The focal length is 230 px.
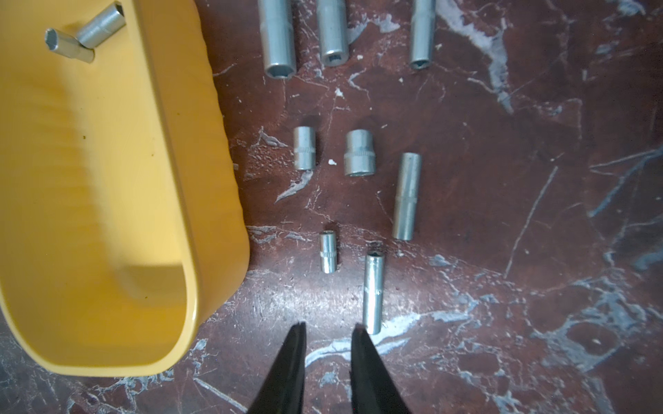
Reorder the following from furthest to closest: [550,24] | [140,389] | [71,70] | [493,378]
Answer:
[140,389]
[71,70]
[493,378]
[550,24]

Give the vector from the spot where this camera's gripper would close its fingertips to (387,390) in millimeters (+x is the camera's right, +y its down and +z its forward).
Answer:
(16, -4, -32)

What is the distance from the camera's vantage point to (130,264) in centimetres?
20.6

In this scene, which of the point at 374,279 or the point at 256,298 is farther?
the point at 256,298

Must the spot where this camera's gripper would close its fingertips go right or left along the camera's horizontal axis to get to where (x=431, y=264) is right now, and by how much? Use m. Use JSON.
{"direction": "right", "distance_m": 0.064}

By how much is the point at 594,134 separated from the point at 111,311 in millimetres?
329

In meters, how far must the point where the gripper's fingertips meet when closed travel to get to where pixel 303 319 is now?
0.082

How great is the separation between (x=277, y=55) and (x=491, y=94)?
4.78 inches

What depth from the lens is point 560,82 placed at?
11.7 centimetres

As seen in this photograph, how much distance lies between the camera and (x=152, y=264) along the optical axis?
19.9 cm

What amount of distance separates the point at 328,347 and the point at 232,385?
9.5cm

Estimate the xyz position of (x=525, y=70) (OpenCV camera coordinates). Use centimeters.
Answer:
(10.3, -6.4, 12.0)

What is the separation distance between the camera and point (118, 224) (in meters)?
0.206

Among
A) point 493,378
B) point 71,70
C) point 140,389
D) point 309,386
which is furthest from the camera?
point 140,389

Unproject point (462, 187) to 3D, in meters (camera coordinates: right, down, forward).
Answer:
(0.078, -0.009, 0.134)

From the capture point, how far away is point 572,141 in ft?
0.388

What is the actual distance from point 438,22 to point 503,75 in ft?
0.145

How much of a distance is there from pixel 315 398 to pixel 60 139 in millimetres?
280

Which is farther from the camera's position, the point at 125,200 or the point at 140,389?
the point at 140,389

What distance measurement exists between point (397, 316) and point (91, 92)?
0.971ft

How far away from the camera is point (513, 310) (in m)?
0.133

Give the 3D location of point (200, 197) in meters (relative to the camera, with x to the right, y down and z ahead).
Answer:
(-0.067, -0.003, 0.125)

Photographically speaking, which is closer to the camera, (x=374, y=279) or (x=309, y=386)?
(x=374, y=279)

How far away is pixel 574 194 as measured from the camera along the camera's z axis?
0.395ft

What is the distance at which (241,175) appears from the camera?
0.562 feet

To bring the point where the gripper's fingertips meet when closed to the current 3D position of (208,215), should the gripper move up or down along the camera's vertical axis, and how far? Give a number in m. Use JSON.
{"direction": "up", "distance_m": 0.045}

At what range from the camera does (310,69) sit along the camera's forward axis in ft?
0.491
